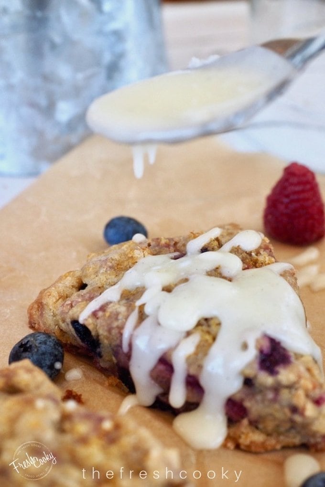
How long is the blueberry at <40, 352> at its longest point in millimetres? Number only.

14

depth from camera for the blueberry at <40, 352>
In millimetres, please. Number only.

222

